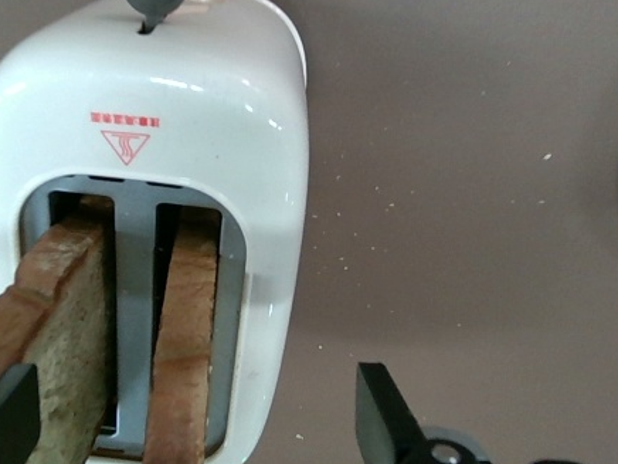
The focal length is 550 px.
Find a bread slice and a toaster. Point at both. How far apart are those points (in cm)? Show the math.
Bread slice: at (177, 406), depth ≈ 16.5 cm
Toaster: at (177, 112), depth ≈ 18.6 cm
Gap across the image ≈ 9.1 cm
Depth gap = 18.6 − 16.5 = 2.1 cm
Total distance = √(gap across the image² + depth gap²) = √(9.1² + 2.1²) = 9.3 cm
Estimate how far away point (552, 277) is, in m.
0.389
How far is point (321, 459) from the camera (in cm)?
47.9
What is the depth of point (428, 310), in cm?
40.7
